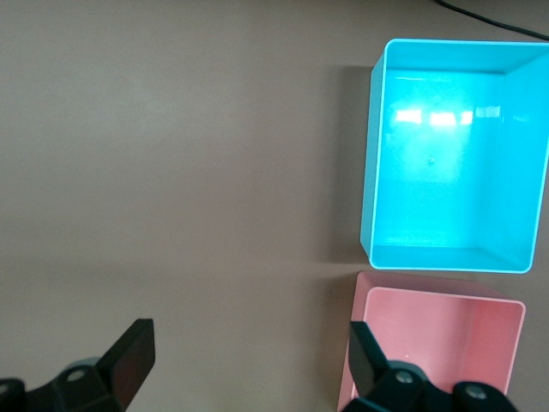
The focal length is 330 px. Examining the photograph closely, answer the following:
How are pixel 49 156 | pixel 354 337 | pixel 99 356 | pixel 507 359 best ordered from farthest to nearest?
pixel 99 356, pixel 49 156, pixel 507 359, pixel 354 337

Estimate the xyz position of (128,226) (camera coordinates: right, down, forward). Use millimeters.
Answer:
(-259, 33, 578)

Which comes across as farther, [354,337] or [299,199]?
[299,199]

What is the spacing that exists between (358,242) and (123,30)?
1.722 feet

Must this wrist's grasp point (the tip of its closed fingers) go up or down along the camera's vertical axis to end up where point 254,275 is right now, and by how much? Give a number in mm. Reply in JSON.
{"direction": "down", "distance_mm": 61}

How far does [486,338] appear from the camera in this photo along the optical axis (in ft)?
1.82

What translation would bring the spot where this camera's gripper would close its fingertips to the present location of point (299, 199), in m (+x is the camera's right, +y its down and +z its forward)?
(0.050, -0.073, 0.407)

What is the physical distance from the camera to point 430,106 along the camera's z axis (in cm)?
54.6

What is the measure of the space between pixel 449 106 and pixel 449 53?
4.00 inches

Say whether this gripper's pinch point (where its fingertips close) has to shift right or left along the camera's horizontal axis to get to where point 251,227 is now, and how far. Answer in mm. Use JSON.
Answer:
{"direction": "left", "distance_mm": 32}

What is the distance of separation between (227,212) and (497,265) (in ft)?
1.41

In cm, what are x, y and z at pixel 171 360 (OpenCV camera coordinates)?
(-19.6, 28.4, 61.3)

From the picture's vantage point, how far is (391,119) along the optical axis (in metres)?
0.55

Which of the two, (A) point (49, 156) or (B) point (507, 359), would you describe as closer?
(B) point (507, 359)

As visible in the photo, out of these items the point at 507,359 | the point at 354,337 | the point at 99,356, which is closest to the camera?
the point at 354,337

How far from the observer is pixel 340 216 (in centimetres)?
57.4

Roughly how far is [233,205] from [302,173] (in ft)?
0.42

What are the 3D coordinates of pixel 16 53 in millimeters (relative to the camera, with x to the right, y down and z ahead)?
(-426, -252, 540)

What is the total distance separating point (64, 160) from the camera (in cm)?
56.3

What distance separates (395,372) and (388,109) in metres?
0.51

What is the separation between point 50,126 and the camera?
555mm

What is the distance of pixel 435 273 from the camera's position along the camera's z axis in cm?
58.3

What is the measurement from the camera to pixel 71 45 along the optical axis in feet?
1.76

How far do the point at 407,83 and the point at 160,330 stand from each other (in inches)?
23.96

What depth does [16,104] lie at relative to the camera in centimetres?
55.1

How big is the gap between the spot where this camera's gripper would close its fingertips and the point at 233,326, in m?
0.47

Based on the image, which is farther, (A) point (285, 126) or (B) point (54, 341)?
(B) point (54, 341)
